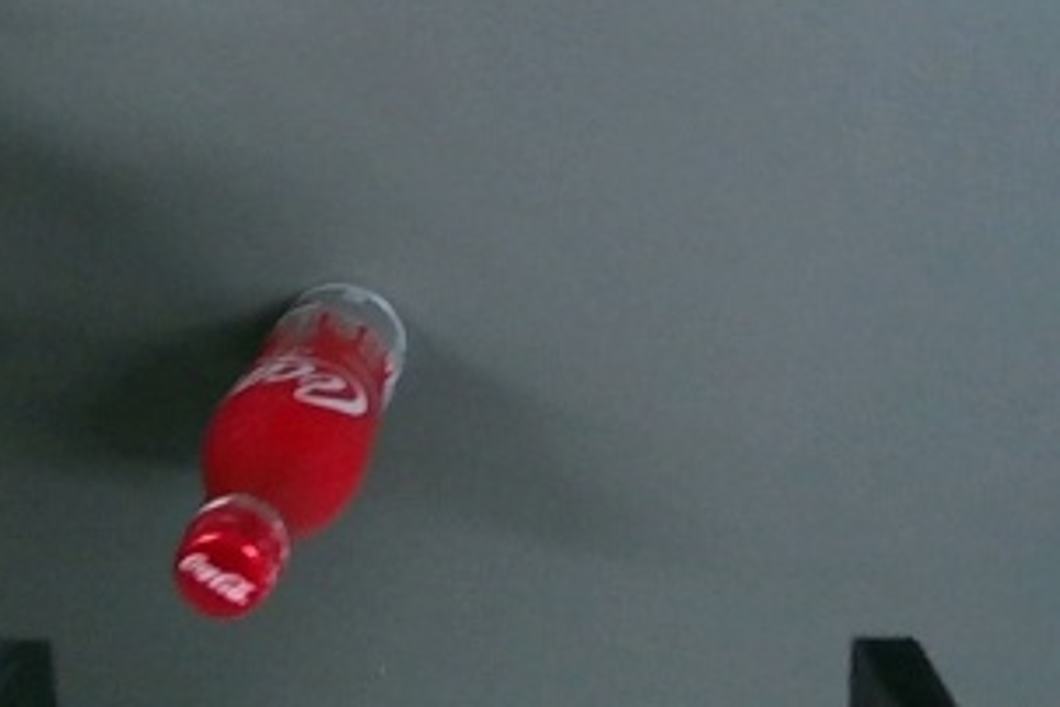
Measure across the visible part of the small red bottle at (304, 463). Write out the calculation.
Real size ≈ 5.2 cm
Endpoints: (219, 406), (353, 496)
Size in pixels = √((353 - 219)² + (496 - 406)²) = 161 px
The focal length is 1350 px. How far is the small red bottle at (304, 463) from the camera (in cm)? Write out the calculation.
Distance from the camera = focal length × real size / size in pixels = 1350 × 5.2 / 161 = 43.6 cm
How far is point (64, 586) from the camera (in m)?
0.584
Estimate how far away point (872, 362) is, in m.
0.548
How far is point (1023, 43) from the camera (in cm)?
51.5
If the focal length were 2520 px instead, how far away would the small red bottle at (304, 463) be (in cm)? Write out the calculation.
Distance from the camera = focal length × real size / size in pixels = 2520 × 5.2 / 161 = 81.4 cm
